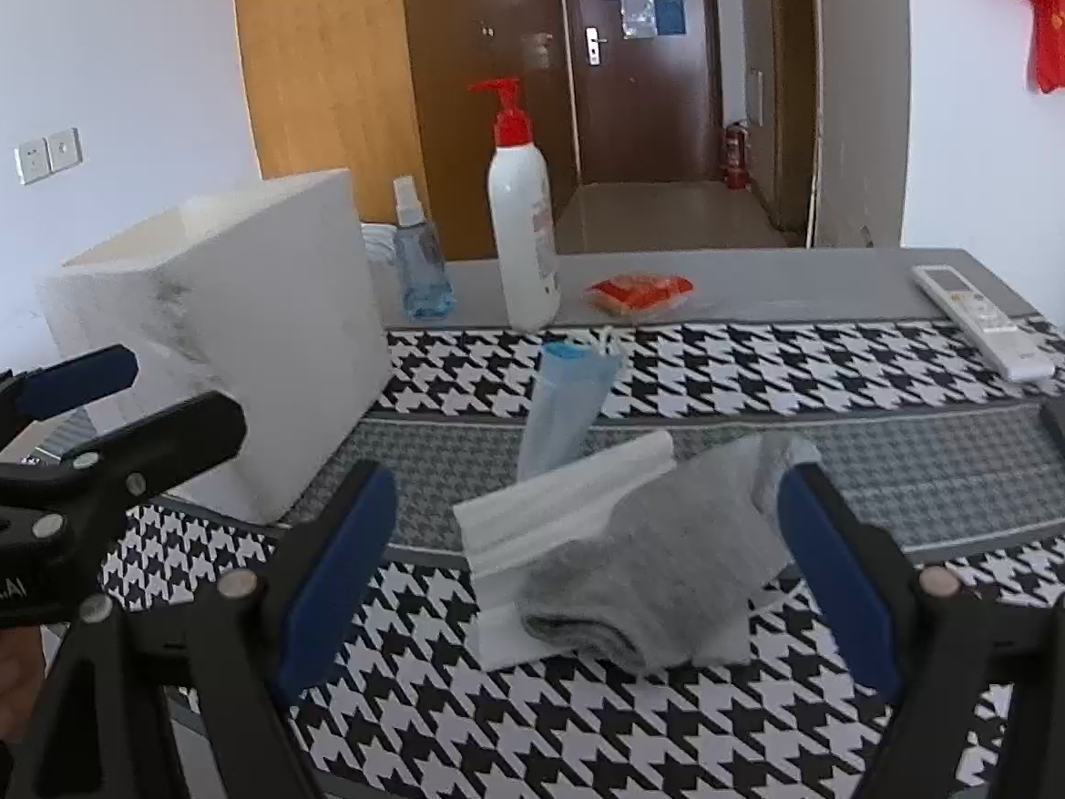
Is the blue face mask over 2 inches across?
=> nope
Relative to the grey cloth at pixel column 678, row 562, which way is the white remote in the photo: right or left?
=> right
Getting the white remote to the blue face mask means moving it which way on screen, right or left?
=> left
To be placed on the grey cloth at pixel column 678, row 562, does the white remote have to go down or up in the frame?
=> down
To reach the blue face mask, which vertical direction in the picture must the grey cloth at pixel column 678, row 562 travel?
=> up
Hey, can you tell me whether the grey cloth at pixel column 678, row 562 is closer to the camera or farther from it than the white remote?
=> closer
